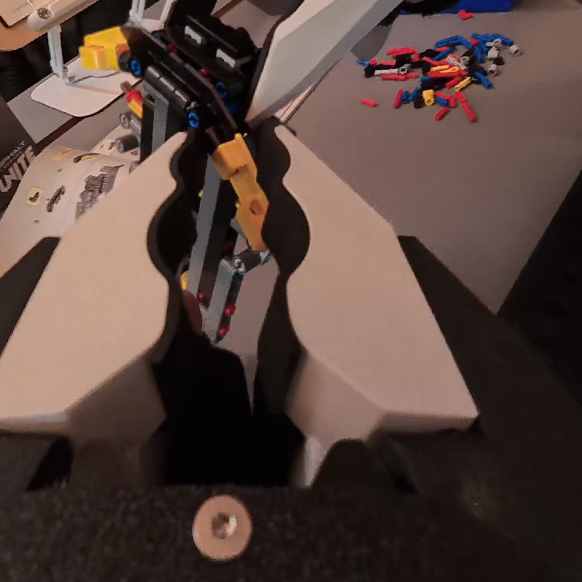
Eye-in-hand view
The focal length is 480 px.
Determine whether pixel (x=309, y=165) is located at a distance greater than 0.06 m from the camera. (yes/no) yes
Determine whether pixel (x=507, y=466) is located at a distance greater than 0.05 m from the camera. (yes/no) yes
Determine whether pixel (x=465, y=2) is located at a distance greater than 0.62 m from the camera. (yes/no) no
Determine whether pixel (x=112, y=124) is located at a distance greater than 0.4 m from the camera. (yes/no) yes
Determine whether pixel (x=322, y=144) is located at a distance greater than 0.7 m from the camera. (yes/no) no
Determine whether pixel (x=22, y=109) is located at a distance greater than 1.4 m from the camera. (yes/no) no
